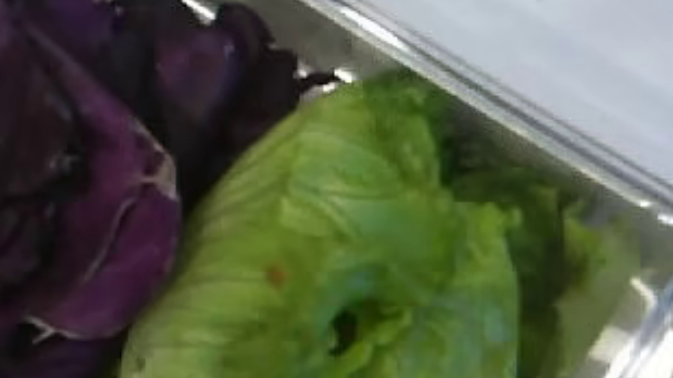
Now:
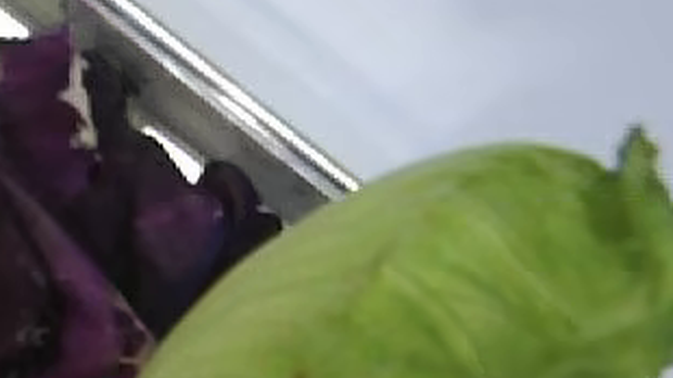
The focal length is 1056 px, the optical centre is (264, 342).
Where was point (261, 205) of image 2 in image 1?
[273, 42]
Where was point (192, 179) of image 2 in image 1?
[205, 21]
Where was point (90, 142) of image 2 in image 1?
out of view
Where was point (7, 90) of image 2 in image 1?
out of view
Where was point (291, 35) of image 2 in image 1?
out of view
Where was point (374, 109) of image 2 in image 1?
out of view
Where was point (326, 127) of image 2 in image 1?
out of view
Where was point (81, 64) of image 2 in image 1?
out of view
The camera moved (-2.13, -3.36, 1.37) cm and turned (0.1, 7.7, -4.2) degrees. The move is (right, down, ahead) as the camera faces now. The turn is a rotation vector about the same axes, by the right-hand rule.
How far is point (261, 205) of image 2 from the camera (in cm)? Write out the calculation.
Same point in image 1: (273, 42)
Lens distortion: small
With the camera's turn undone = (273, 42) rotated by (-0.1, -7.7, 4.2) degrees = (153, 38)
Shift in y = 38 − 205 = -167 px
Pixels from centre = 38 − 342 = -304 px
Depth = (focal length × move down − pixels from centre × move ahead) / shift = (1056 × (-3.36) − (-304) × 1.37) / (-167) = (-3548.16 − (-416.48)) / (-167) = -3131.68 / (-167) = 18.8 cm
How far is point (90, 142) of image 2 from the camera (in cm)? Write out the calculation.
Same point in image 1: out of view, so can't triangulate
Depth by eye ≈ 18.2 cm
